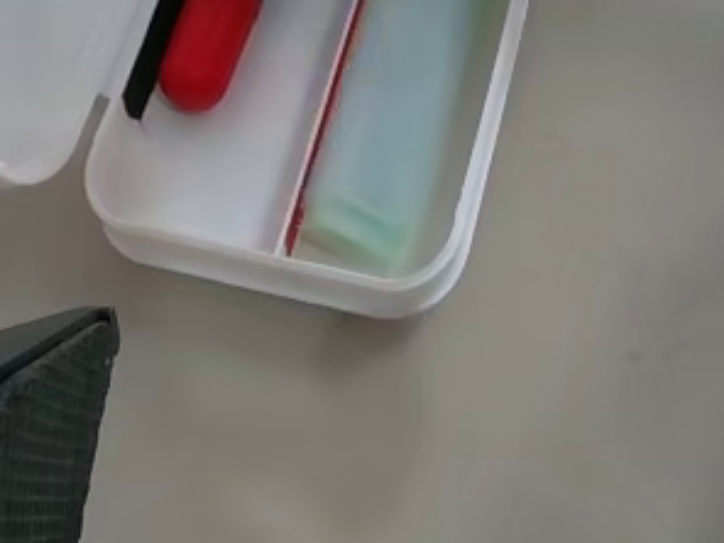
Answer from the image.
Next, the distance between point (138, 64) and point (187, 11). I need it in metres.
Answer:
0.018 m
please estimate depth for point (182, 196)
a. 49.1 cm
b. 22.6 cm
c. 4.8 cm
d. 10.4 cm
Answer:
b.
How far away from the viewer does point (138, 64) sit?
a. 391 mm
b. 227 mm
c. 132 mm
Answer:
b.
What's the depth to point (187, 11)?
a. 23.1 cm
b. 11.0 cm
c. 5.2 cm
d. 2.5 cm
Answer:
a.
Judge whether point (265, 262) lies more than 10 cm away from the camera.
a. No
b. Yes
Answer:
b.
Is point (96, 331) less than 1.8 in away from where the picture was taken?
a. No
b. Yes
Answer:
a.
